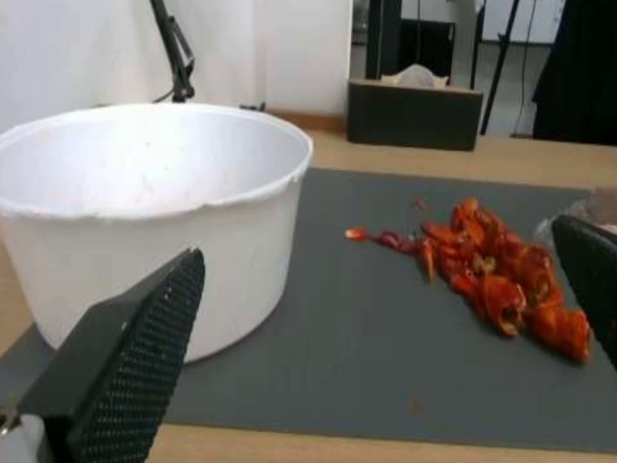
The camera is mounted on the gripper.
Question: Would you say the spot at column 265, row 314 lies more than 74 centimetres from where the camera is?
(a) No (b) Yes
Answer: a

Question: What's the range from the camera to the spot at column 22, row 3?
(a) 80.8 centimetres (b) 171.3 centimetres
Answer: a

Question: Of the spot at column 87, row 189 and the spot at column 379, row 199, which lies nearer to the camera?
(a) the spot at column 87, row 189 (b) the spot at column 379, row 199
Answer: a

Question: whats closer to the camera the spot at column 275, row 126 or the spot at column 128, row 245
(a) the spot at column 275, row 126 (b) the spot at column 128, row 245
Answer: b

